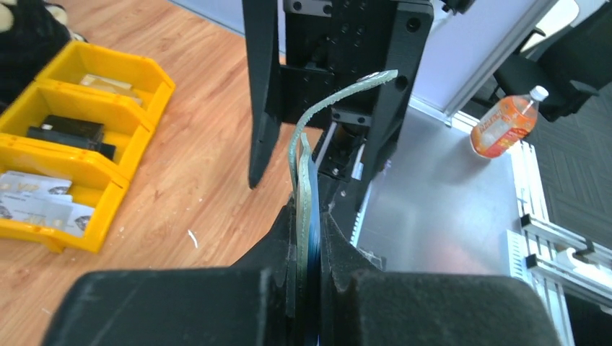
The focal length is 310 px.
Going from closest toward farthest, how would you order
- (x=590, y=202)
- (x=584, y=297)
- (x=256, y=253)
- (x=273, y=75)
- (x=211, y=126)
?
(x=256, y=253), (x=273, y=75), (x=211, y=126), (x=584, y=297), (x=590, y=202)

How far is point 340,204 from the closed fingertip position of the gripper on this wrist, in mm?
469

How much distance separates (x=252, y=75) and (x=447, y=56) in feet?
2.421

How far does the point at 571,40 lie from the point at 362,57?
8.738 ft

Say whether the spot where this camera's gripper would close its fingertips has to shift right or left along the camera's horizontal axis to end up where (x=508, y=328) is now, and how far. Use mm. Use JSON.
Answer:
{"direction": "right", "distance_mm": 20}

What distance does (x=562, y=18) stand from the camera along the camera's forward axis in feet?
6.816

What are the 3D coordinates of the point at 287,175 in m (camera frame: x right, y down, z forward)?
(-0.047, -0.001, 0.619)

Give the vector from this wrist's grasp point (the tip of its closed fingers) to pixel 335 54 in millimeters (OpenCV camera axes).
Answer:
(17, -101, 61)

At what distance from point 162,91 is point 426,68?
64.6 centimetres

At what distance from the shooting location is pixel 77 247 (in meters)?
0.413

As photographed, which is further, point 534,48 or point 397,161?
point 534,48

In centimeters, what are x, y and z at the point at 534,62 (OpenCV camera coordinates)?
(160.4, -82.0, 221.5)

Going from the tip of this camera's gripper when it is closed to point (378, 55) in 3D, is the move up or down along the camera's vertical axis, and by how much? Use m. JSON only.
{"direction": "up", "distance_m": 0.098}

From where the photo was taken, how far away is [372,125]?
0.190m

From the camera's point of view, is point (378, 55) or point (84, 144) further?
point (84, 144)

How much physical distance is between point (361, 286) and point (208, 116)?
0.664 meters

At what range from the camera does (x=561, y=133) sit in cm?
266.2

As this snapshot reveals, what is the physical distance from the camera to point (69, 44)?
0.549m

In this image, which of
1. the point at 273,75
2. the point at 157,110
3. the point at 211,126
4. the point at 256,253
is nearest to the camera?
the point at 256,253

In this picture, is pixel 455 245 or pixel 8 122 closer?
pixel 8 122

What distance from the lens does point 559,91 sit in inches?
79.33

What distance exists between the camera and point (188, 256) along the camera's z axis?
48.2 centimetres

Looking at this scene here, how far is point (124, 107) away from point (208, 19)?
510 mm

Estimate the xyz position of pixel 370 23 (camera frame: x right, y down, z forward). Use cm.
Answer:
(3.7, -9.6, 19.4)

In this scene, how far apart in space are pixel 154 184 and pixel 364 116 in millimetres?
427

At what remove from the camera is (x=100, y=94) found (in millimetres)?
505

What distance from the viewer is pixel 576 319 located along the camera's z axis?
670 mm
